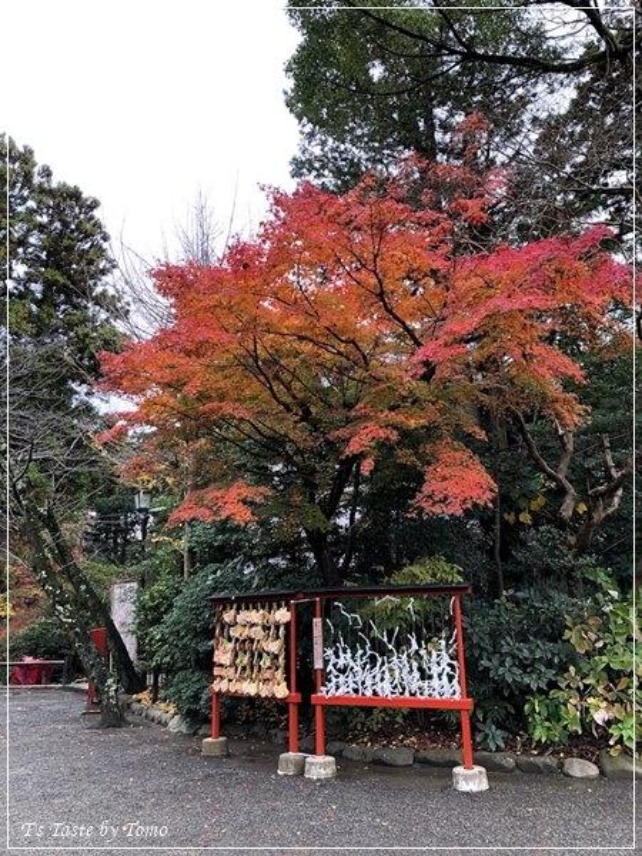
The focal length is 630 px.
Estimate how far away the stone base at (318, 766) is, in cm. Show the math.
Opposite edges: (304, 769), (337, 769)
True size ≈ 26.7 cm
Size in the image = 337 − 304 = 33 px
Distance = focal length × true size ÷ size in the image = 630 × 26.7 ÷ 33 = 509.7 cm
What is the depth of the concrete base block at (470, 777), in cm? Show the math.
Opposite edges: (452, 780), (488, 780)
True size ≈ 26.7 cm
Size in the image = 488 − 452 = 36 px
Distance = focal length × true size ÷ size in the image = 630 × 26.7 ÷ 36 = 467.2 cm
